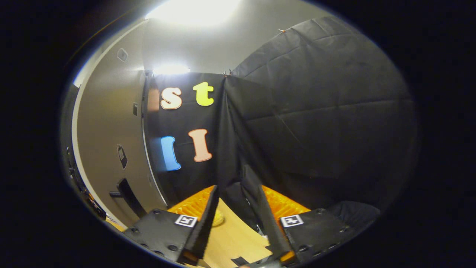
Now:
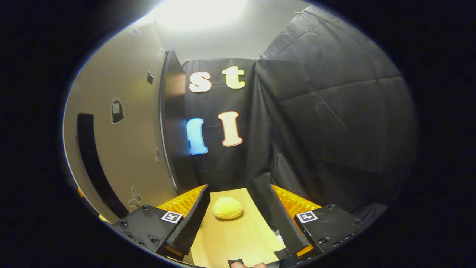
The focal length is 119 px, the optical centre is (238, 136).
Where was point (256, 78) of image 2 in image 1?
[224, 95]
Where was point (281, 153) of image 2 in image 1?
[248, 164]
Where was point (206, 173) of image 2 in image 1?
[182, 187]
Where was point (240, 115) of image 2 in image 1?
[209, 132]
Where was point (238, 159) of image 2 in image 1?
[209, 173]
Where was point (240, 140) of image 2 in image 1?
[210, 155]
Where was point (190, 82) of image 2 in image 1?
[162, 99]
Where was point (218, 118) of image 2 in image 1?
[188, 135]
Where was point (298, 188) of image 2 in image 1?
hidden
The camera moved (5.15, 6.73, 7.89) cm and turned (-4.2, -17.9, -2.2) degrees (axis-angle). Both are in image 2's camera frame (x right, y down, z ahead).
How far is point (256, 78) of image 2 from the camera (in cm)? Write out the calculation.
Match in image 1: (224, 95)
Lens distortion: too large to triangulate
Depth ≈ 96.0 cm
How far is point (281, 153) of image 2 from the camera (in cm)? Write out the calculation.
Match in image 1: (248, 164)
Lens distortion: small
Without the rotation = (248, 164) rotated by (4.2, 17.9, 2.2) degrees = (286, 158)
Disparity in x = 286 − 281 = 5 px, too small to triangulate
Depth ≈ 83.2 cm
